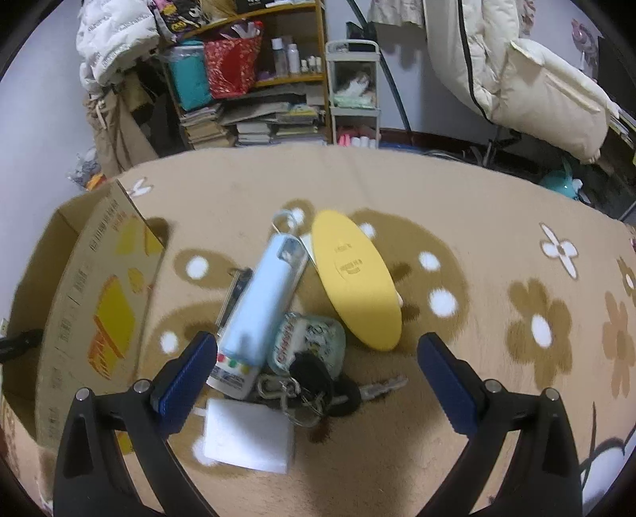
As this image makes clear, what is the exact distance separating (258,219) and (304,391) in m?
0.194

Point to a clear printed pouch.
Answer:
[307,342]

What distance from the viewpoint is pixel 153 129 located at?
0.884 metres

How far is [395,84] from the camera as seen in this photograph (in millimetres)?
888

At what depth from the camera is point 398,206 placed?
263mm

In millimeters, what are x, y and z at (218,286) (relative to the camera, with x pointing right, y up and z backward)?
(-94, -21, -223)

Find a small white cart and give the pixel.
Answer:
(353, 91)

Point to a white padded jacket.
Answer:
(537,79)

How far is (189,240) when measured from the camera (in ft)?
0.852

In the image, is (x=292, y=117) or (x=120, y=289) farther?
(x=292, y=117)

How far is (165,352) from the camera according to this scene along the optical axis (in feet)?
0.611

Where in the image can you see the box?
(95, 302)

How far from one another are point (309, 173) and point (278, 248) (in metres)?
0.162

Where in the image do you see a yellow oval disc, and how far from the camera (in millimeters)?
(355, 278), 193 millimeters

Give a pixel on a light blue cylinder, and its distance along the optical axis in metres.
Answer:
[260, 302], 0.169 metres

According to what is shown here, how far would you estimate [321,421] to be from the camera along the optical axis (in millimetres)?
151

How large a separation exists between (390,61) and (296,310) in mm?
1182

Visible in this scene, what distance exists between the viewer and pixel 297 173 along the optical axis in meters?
0.316

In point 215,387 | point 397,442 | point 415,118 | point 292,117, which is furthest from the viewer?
point 415,118

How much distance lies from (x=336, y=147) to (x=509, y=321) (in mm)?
335

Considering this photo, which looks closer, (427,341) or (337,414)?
(427,341)

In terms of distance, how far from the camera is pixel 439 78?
631 millimetres

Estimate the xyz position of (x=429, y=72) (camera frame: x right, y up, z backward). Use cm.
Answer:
(52.4, 89.0, -78.9)
